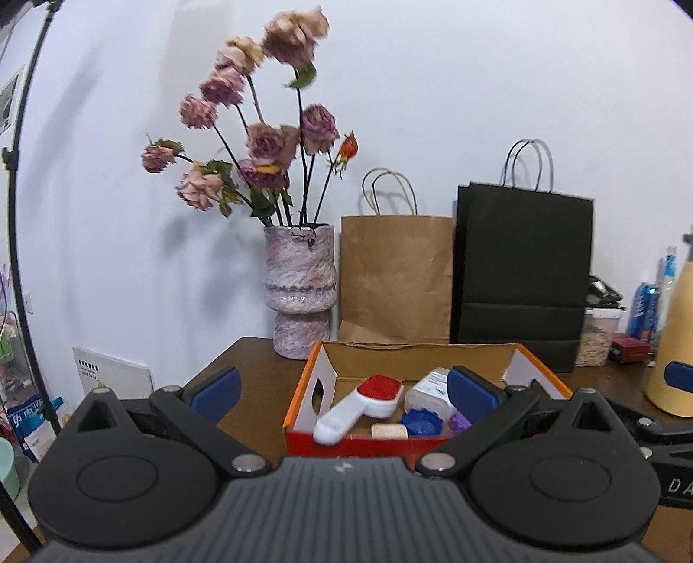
Depth of the brown paper bag located at 396,276 from the viewer?
It's roughly 56.5 centimeters from the lens.
Please tell me the depth of the blue cap located at 420,422 as seen from the camera.
35.1 centimeters from the camera.
How far do you reckon the white bottle located at 429,390 is from the black paper bag located at 522,268?
Approximately 26.8 centimeters.
The open orange-and-red cardboard box located at 303,390 is how far from the camera?
About 34.9 centimeters from the camera.
What's the depth to the white bottle located at 429,390?
About 39.5 centimeters.
How far is the black paper bag located at 522,268 from where the picture was taken?
Looks like 48.6 centimeters.
